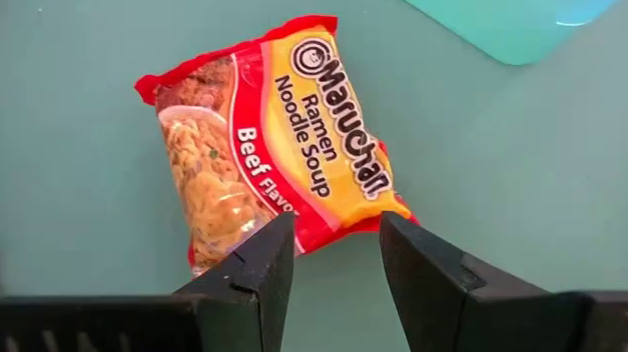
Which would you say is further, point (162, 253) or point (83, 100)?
point (83, 100)

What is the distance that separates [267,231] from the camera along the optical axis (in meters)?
0.087

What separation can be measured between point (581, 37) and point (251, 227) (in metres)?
0.228

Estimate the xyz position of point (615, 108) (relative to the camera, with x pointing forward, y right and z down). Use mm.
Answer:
(186, 173, -39)

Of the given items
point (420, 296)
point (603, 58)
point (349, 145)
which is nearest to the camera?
point (420, 296)

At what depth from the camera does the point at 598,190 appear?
175mm

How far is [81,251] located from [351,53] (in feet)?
0.654

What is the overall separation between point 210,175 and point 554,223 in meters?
0.180

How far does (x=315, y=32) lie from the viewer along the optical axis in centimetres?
18.1

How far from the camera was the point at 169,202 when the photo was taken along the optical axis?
7.49 inches

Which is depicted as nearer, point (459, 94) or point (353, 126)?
point (353, 126)

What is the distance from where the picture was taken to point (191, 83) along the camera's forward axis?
17.7 cm

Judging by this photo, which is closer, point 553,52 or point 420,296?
point 420,296

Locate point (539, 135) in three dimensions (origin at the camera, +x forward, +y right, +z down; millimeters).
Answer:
(185, 128, -23)

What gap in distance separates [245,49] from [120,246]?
0.433ft

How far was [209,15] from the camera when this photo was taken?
225 mm

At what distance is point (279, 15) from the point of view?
0.221 meters

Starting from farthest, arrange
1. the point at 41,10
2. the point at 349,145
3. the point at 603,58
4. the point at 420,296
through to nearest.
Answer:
the point at 41,10, the point at 603,58, the point at 349,145, the point at 420,296

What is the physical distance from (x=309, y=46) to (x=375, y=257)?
0.392 ft

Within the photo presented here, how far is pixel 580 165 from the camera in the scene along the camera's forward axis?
0.179 m

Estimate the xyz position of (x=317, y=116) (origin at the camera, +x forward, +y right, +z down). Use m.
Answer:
(0.169, 0.002, -0.031)

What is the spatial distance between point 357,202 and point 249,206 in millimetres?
51

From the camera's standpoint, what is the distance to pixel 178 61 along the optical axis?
21.6cm
